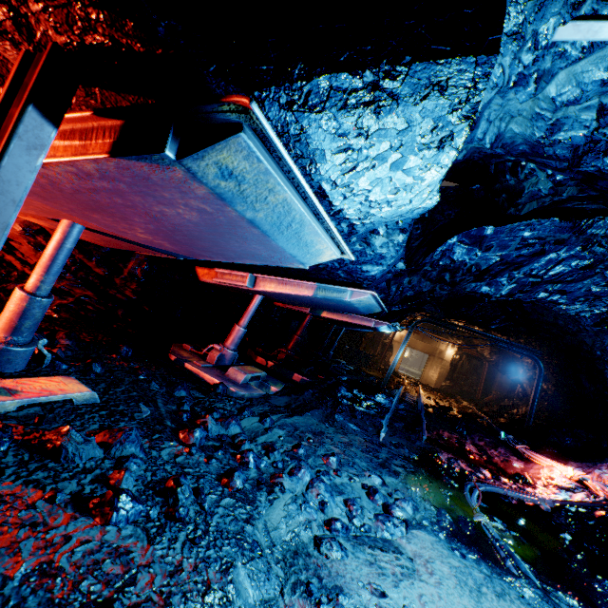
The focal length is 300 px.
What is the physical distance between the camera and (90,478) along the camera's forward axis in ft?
6.34

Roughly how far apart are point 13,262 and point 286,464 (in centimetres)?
470

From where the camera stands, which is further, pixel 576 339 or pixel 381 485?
pixel 576 339

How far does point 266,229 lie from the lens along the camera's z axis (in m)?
1.89

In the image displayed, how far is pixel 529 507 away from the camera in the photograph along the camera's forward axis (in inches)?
204

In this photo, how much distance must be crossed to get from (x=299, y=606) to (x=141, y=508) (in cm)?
110

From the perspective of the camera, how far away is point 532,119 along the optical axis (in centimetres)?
284

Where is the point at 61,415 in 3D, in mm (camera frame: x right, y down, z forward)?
(-1881, 865, 2355)

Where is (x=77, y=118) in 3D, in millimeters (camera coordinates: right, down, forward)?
(-988, -810, 1326)

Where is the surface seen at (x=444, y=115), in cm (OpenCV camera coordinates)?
(66, -89, 143)

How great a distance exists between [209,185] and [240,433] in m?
2.92

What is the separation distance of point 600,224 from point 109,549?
6.54 m

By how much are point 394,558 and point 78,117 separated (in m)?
3.64

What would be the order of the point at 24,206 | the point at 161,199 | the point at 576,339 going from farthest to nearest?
the point at 576,339
the point at 24,206
the point at 161,199

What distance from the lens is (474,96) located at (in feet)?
4.48

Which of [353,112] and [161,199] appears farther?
[161,199]

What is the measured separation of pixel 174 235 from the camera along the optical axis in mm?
2342

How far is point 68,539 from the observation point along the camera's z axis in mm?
1521

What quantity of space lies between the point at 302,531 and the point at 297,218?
244cm

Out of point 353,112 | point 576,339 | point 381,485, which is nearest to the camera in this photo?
point 353,112

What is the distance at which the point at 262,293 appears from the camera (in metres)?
5.08

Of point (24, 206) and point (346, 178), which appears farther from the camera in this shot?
point (24, 206)

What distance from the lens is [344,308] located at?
5.29 m
